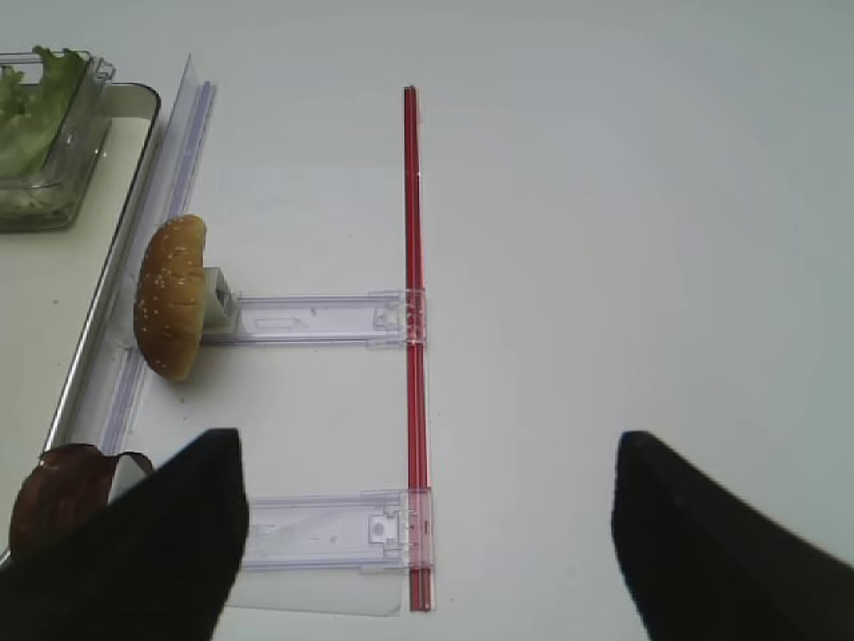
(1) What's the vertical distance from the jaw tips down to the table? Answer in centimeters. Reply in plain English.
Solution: The drop is 22.2 centimeters.
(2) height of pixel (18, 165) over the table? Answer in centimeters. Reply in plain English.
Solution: It's 3.9 centimeters up.
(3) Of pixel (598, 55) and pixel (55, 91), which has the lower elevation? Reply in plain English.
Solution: It's pixel (598, 55).
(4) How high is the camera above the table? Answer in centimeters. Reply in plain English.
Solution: The camera is at 33.8 centimeters.
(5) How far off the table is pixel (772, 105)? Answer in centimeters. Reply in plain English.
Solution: It's 0.0 centimeters up.
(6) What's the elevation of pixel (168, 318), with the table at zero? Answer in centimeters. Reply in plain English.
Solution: It's 6.3 centimeters up.
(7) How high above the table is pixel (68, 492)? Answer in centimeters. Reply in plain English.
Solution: It's 5.5 centimeters up.
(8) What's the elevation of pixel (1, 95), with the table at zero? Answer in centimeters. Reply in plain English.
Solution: Its height is 5.4 centimeters.
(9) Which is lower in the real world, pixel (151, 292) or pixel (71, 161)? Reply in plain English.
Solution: It's pixel (71, 161).
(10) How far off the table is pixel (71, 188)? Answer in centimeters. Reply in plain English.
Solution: Its height is 1.8 centimeters.
